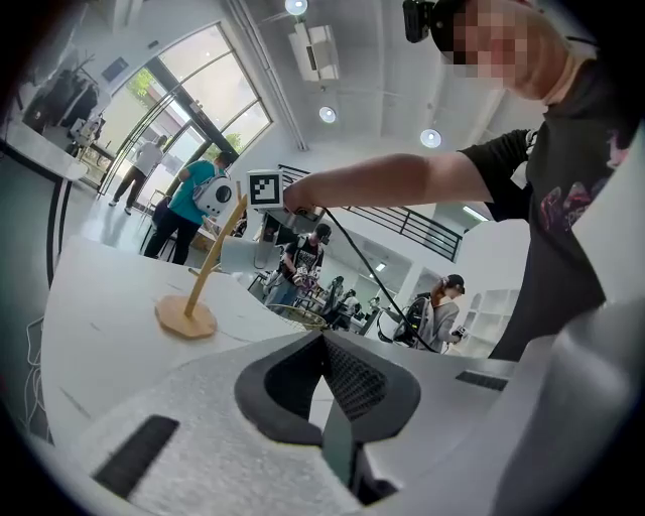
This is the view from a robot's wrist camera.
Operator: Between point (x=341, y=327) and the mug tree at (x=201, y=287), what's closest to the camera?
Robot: the mug tree at (x=201, y=287)
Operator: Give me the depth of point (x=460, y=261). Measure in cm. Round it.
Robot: approx. 286 centimetres
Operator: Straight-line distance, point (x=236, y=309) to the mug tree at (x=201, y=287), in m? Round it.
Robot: approx. 0.22 metres
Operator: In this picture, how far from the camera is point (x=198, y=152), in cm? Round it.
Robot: approx. 275 centimetres
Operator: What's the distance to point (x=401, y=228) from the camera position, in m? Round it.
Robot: approx. 3.54 metres
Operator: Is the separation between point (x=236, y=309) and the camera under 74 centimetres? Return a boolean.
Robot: true
